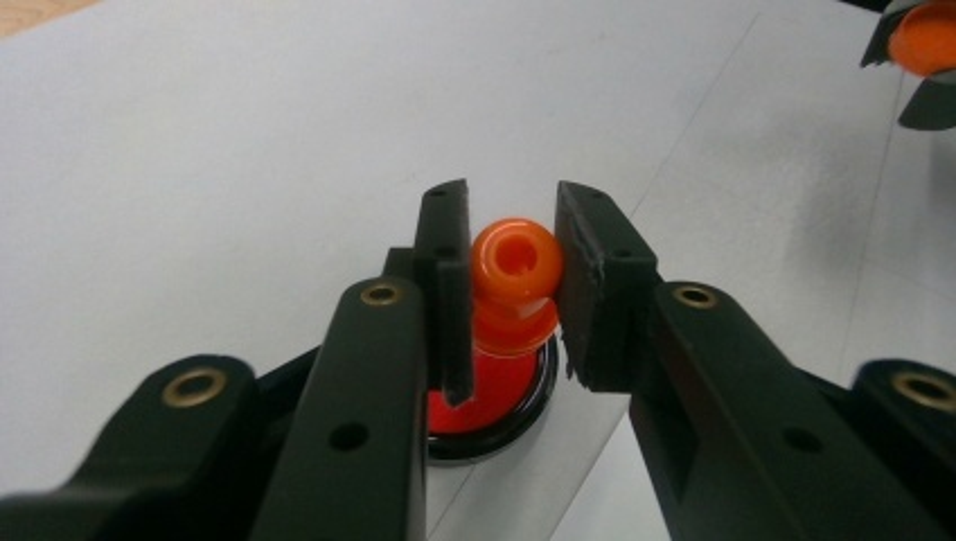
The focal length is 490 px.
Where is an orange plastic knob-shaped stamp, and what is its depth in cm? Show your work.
Location: (515, 251)
Opposite edges: (517, 219), (517, 355)
Size in the image = 355 - 219 = 136 px
Physical size ~ 2.9 cm
Depth = focal length * physical size / size in the image = 490 * 2.9 / 136 = 10.4 cm
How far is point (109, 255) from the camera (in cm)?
17.1
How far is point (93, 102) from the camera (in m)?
0.213
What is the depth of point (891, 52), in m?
0.163
